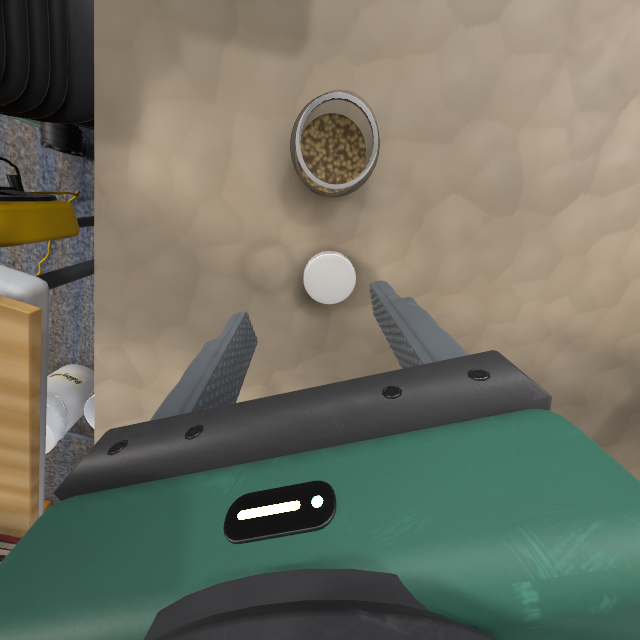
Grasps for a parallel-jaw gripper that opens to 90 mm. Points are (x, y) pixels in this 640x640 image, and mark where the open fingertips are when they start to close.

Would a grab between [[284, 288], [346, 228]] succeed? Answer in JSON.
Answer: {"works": false, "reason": "slips"}

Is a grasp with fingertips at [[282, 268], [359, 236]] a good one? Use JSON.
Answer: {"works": false, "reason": "slips"}

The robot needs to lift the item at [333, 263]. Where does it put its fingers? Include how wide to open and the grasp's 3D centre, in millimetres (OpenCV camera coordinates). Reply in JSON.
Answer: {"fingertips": [[293, 283], [364, 269]], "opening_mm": 74, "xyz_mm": [9, -45, 288]}

